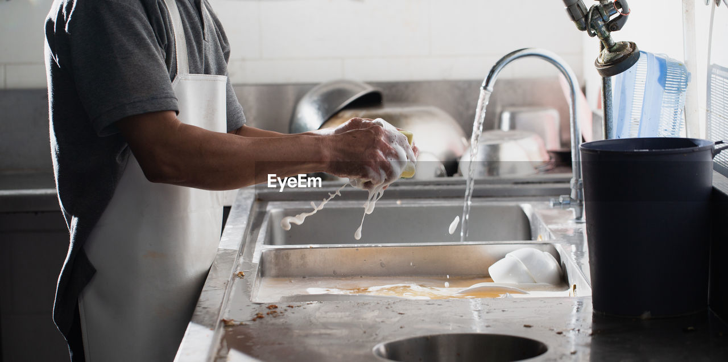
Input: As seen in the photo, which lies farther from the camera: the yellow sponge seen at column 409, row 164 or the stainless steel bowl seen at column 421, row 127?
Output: stainless steel bowl
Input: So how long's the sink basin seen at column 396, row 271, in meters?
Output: 0.47
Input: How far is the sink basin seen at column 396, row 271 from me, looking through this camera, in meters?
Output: 1.51
